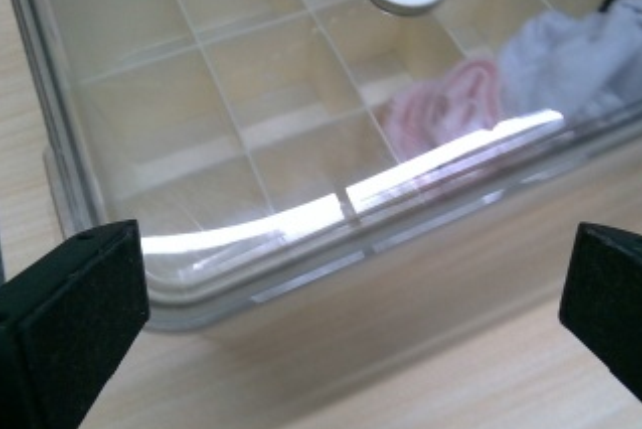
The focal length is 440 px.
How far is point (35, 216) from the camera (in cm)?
22.6
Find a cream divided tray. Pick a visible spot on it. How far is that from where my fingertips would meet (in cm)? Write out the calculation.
Where the fingertips would meet: pixel (362, 245), depth ≈ 11.2 cm
Cream divided tray: pixel (216, 95), depth ≈ 23.2 cm
Ahead = object depth - fingertip depth = 23.2 - 11.2 = 12.0 cm
Right of the fingertips ≈ -6.7 cm
Down from the fingertips ≈ -7.8 cm
Distance = sqrt(ahead^2 + right^2 + down^2) = sqrt(12.0^2 + (-6.7)^2 + (-7.8)^2) = 15.8 cm
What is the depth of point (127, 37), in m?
0.251
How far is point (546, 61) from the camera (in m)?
0.180
